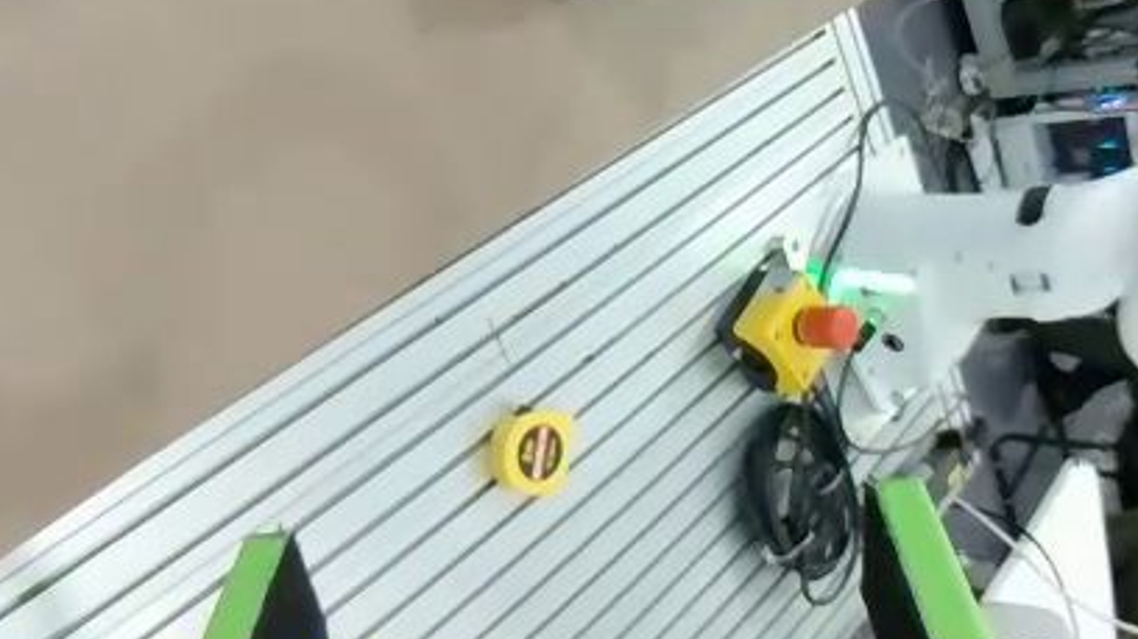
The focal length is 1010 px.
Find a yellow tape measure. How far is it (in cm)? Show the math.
Position in the image: (528, 450)
Endpoints: (531, 411), (531, 495)
Apparent size = 495 - 411 = 84 px
Actual size ≈ 5.8 cm
Distance = focal length * actual size / apparent size = 1010 * 5.8 / 84 = 69.7 cm
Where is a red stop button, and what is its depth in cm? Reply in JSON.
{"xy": [810, 327], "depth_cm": 79.8}
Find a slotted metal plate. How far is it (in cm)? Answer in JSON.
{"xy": [598, 372], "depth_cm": 75.4}
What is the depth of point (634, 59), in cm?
59.0
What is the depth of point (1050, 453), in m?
3.021
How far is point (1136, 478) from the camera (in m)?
2.571
